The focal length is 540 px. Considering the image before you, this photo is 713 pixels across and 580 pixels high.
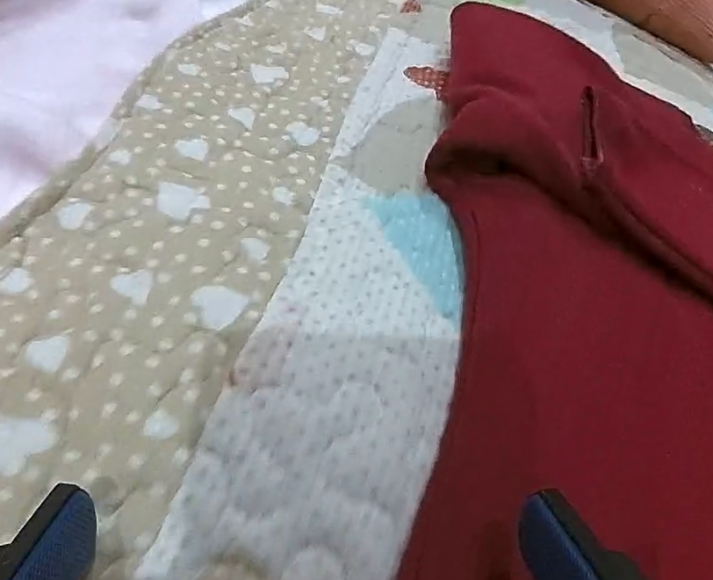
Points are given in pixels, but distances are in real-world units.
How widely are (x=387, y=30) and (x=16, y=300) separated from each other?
261mm

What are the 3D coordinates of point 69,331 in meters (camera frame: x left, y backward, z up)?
(0.080, -0.136, -0.010)

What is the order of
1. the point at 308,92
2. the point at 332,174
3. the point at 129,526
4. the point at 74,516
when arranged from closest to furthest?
the point at 74,516 < the point at 129,526 < the point at 332,174 < the point at 308,92

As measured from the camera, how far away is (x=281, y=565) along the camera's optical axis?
11.6cm

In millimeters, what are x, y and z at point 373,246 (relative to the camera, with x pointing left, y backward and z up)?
(-6, -189, 15)

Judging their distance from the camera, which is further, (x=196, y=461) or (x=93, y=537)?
(x=196, y=461)

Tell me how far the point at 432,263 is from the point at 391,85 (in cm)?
11.9

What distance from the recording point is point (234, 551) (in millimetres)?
115

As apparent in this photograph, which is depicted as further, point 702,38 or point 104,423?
point 702,38

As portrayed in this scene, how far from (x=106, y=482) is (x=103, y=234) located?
82 millimetres

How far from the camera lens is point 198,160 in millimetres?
190

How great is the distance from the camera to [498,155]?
20.6 cm

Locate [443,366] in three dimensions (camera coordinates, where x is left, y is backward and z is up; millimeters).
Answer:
(-27, -163, -23)

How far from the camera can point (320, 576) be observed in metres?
0.116

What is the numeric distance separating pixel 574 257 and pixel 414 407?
9.4cm

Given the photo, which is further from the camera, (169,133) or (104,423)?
(169,133)

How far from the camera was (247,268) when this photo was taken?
166 millimetres

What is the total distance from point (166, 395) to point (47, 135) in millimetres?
126

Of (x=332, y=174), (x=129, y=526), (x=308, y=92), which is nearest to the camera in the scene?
(x=129, y=526)

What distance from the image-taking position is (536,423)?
14.8cm

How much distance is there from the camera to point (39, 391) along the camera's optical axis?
123 mm

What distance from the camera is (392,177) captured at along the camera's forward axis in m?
0.215

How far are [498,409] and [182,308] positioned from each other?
0.096m
